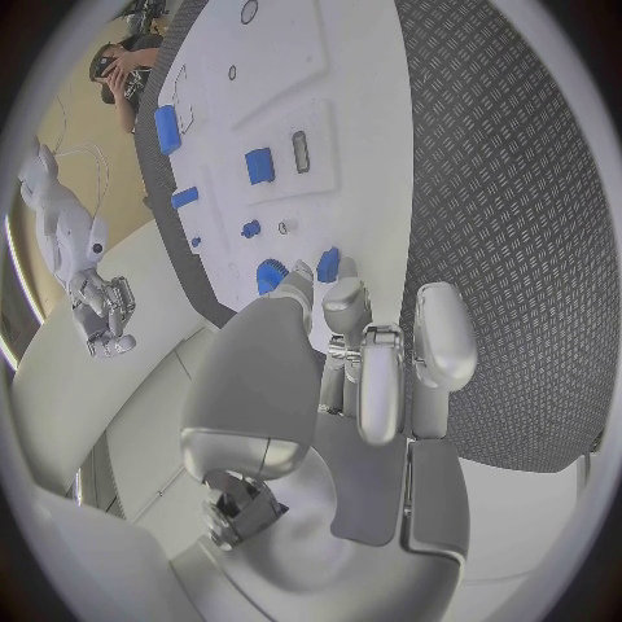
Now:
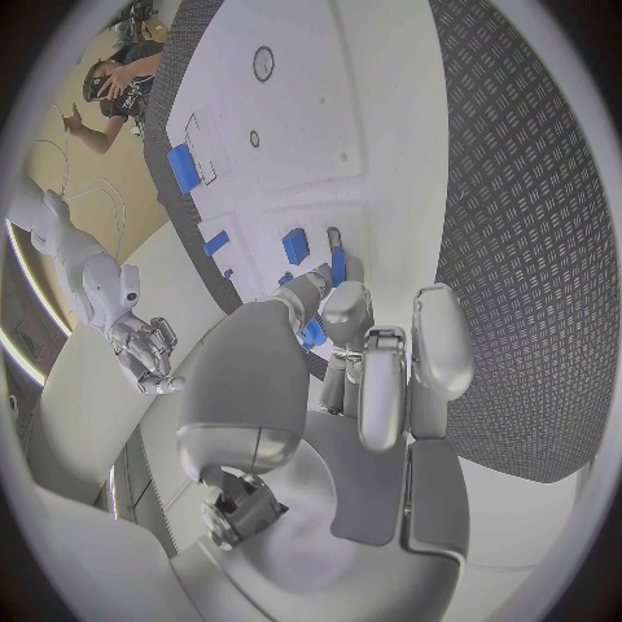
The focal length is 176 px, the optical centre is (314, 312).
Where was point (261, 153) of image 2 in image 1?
[236, 84]
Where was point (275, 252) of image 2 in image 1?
[241, 193]
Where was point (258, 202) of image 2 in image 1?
[229, 140]
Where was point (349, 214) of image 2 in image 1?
[315, 113]
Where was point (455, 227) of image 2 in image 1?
[428, 110]
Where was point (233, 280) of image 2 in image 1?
[202, 254]
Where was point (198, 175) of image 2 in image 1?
[179, 131]
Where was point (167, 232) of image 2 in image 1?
[149, 231]
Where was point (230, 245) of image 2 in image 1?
[199, 204]
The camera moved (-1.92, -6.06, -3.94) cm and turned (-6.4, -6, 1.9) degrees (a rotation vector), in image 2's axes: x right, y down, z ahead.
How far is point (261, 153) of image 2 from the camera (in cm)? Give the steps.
Match in image 1: (236, 84)
Lens distortion: too large to triangulate
Estimated depth: about 12.4 cm
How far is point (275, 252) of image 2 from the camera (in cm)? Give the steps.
Match in image 1: (241, 193)
Lens distortion: too large to triangulate
Estimated depth: about 19.9 cm
